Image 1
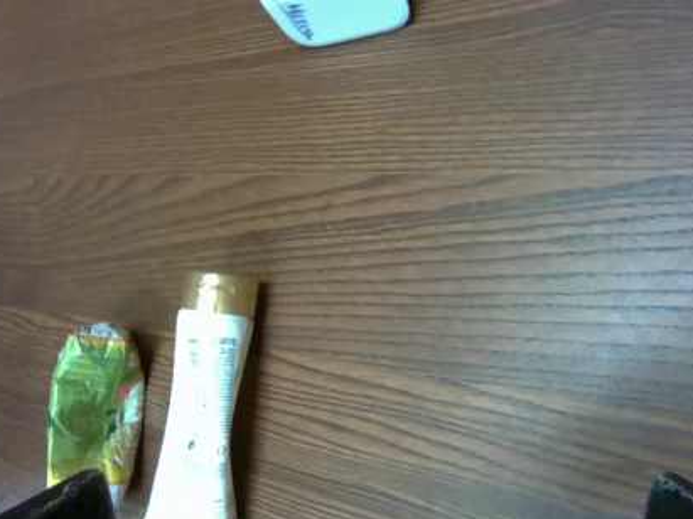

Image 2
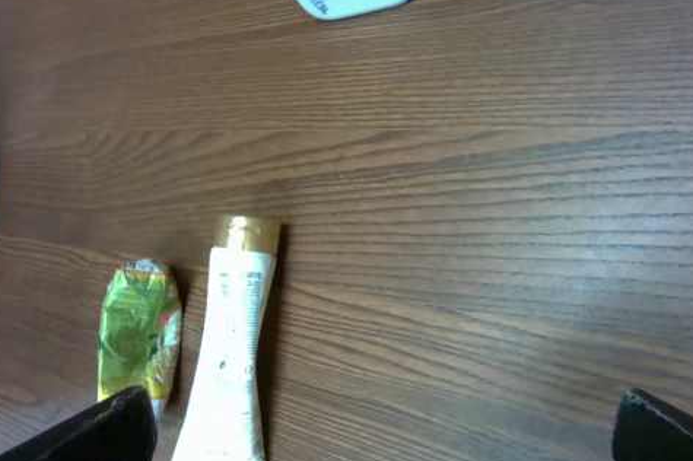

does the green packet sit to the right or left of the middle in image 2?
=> left
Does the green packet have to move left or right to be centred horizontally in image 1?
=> right
